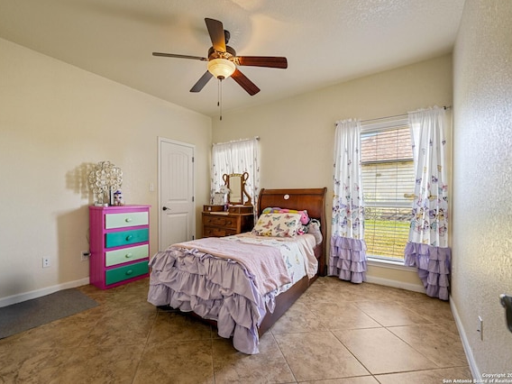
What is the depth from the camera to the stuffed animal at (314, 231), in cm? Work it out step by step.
Opposite edges: (311, 218), (316, 245)
Actual size across the view ≈ 36.5 cm
Apparent size = √((316 − 311)² + (245 − 218)²) = 27 px
Focal length ≈ 240 px
Distance = focal length × actual size ÷ apparent size = 240 × 36.5 ÷ 27 = 324.4 cm
